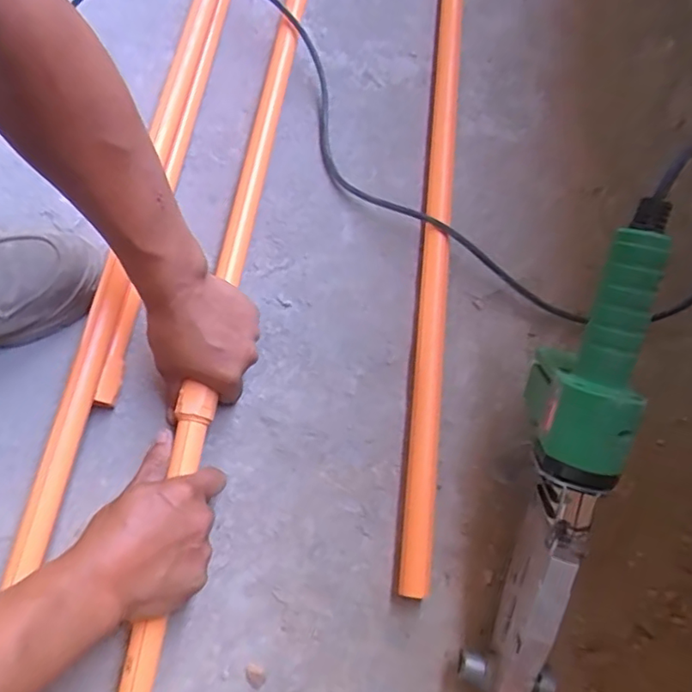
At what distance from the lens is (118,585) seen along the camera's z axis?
0.39 metres

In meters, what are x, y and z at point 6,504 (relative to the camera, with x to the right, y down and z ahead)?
(-0.310, 0.144, 0.511)

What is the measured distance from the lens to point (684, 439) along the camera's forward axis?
520mm

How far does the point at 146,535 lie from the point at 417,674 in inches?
9.63

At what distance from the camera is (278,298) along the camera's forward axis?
1.852ft

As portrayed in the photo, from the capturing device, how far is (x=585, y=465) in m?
0.37

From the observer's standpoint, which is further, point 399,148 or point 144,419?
point 399,148

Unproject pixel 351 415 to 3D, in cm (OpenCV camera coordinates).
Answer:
(0.5, 6.4, 52.8)

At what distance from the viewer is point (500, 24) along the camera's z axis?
0.66 metres

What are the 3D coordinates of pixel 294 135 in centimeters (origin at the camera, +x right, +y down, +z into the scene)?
(-5.9, -23.9, 62.6)

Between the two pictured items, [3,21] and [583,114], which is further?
[583,114]

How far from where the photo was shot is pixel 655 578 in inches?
19.12

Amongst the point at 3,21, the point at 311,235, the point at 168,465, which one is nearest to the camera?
the point at 3,21

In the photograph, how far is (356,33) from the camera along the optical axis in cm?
66.8

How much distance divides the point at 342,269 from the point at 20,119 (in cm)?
30.9

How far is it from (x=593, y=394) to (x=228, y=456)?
315 mm

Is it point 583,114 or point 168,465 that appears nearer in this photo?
point 168,465

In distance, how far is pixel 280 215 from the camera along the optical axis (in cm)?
59.1

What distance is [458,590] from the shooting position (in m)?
0.49

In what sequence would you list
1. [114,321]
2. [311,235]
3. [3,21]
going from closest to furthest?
[3,21] → [114,321] → [311,235]

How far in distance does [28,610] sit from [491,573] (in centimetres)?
34.6

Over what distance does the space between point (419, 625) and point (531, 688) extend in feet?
0.33

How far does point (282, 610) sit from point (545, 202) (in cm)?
46.3
